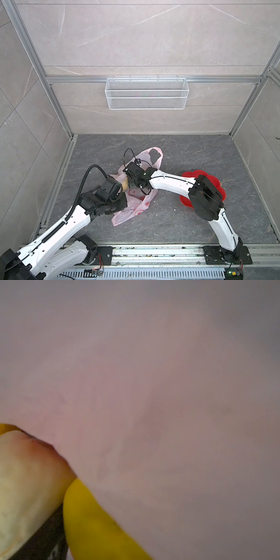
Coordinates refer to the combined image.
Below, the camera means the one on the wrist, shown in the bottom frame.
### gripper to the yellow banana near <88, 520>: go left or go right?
left

